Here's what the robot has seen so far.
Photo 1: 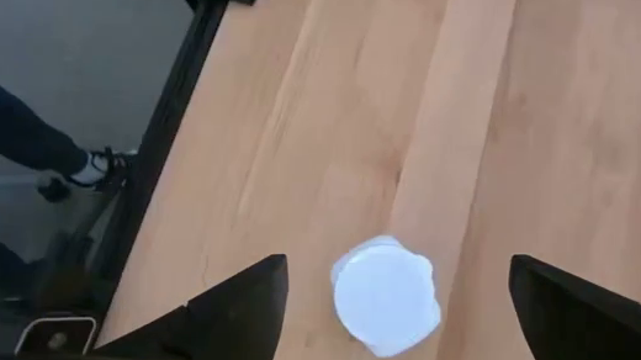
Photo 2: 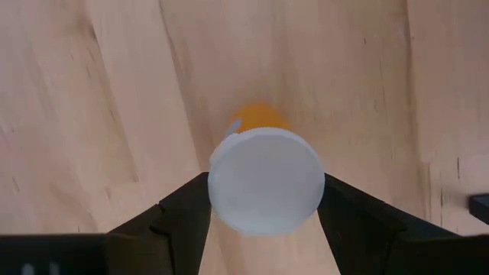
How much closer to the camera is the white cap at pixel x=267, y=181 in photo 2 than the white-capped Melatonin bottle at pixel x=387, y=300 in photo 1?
0.059 m
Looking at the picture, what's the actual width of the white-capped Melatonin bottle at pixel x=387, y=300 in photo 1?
0.041 m
